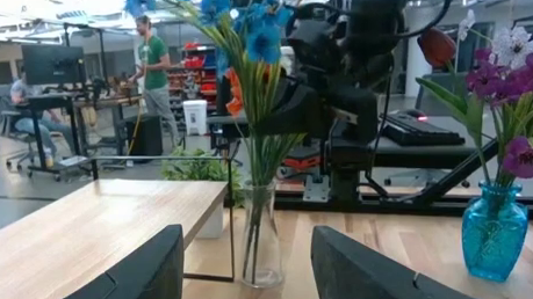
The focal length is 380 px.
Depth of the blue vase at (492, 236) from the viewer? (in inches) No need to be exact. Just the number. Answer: 19
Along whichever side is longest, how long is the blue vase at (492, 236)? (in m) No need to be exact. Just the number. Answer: 0.13
